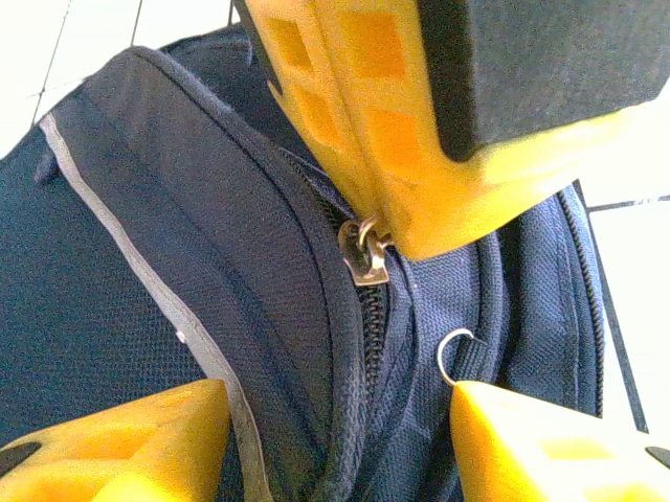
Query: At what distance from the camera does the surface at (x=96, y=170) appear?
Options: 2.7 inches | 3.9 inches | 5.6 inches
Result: 5.6 inches
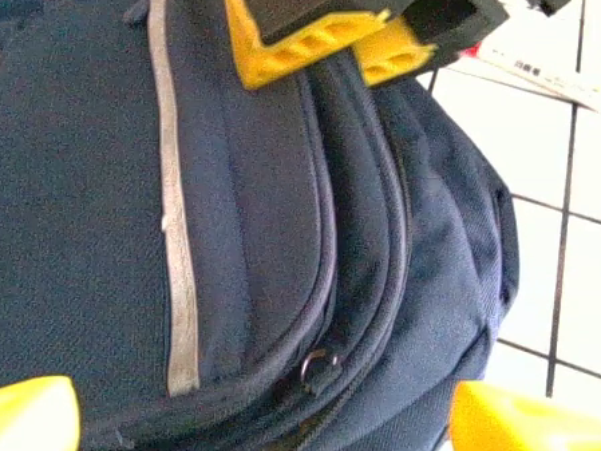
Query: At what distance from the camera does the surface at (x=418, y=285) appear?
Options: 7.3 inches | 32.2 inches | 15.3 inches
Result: 7.3 inches
